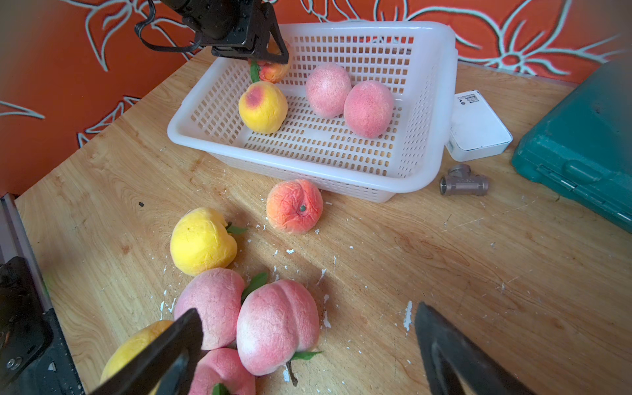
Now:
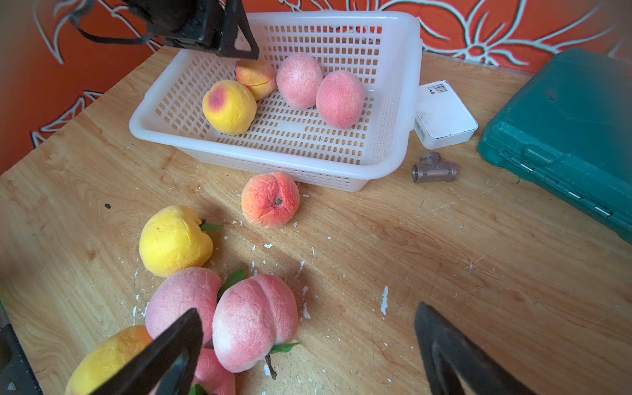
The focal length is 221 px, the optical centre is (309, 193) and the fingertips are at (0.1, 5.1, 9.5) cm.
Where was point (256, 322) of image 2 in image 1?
[279, 327]
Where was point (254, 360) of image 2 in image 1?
[276, 365]
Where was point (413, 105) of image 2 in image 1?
[448, 117]
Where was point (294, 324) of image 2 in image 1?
[315, 332]
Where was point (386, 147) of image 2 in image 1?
[417, 159]
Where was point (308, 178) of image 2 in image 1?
[334, 187]
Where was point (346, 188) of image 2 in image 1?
[373, 199]
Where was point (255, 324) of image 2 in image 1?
[279, 329]
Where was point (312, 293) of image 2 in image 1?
[333, 302]
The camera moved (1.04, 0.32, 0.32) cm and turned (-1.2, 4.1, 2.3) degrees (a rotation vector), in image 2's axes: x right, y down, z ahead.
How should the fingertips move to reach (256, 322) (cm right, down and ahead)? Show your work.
Match in image 1: (279, 327)
Lens distortion: small, but non-square pixels can throw off triangulation
Estimated depth ≈ 18.9 cm
Right of the camera ≈ -4.5 cm
Down from the camera ≈ 10.3 cm
From the fingertips = (right, down, depth) - fingertips = (-4.5, 10.3, 18.9) - (0.1, 5.1, 9.5) = (-4.6, 5.2, 9.4) cm
Between the fingers? no
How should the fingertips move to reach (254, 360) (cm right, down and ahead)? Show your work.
Match in image 1: (276, 365)
Lens distortion: small
With the camera's turn undone = (276, 365) rotated by (1.2, -4.1, -2.3) degrees = (267, 361)
Parallax in x = 267 - 254 = 13 px
Pixels from centre = 267 - 309 = -42 px
Depth = (focal length × move right - pixels from centre × move ahead) / parallax = (221 × 1.04 - (-42) × 0.32) / 13 = (229.84 - (-13.44)) / 13 = 243.28 / 13 = 18.7 cm
Right of the camera ≈ -4.7 cm
Down from the camera ≈ 13.3 cm
From the fingertips = (right, down, depth) - fingertips = (-4.7, 13.3, 18.7) - (0.1, 5.1, 9.5) = (-4.8, 8.2, 9.2) cm
Between the fingers? no
